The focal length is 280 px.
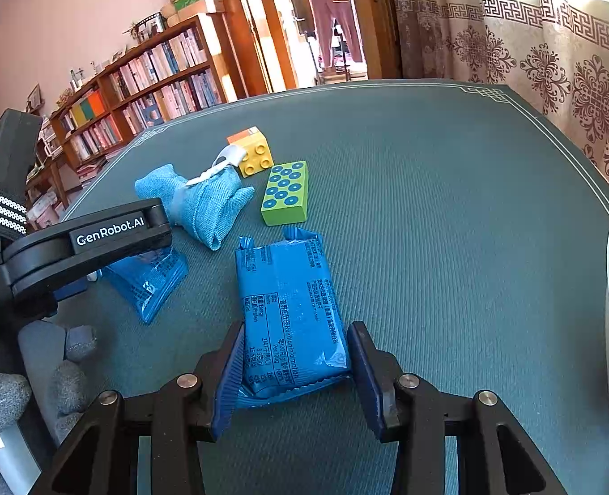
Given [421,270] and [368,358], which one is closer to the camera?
[368,358]

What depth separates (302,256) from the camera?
139 mm

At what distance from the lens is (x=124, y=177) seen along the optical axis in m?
0.357

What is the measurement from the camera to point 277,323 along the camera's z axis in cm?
11.3

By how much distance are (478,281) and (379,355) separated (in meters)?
0.082

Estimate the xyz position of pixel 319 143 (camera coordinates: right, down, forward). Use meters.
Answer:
(0.016, -0.106, 0.269)

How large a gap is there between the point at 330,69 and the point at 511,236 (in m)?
3.222

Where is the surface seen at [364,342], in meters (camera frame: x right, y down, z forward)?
(0.023, 0.035, 0.098)

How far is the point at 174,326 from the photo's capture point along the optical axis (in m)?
0.151

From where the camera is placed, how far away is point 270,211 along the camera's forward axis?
0.185 m

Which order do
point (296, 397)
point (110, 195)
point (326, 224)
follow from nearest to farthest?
point (296, 397), point (326, 224), point (110, 195)

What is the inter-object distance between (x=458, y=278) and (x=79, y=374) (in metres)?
0.210

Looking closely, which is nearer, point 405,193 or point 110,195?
point 405,193

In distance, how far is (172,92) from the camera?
4.005ft

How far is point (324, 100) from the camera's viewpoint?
365mm

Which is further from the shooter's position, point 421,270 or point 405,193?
point 405,193

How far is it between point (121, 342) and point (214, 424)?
13.3 cm

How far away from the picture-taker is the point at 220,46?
1.062m

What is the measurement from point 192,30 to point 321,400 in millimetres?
1525

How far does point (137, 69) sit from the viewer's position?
1114 millimetres

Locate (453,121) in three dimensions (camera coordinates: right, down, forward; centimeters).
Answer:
(17.2, -14.7, 26.2)

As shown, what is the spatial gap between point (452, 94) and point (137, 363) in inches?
18.76

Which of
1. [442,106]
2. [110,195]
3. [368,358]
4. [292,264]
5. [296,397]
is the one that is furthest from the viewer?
[110,195]
